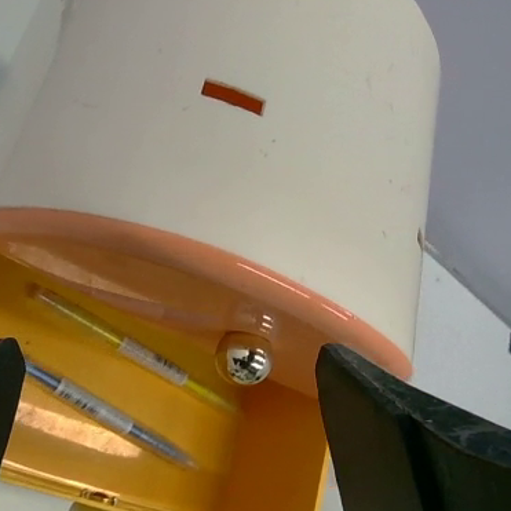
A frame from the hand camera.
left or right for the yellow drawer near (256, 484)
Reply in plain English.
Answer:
Right!
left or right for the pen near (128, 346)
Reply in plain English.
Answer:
Left!
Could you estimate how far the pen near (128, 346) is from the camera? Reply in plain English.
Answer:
Its depth is about 30.7 centimetres.
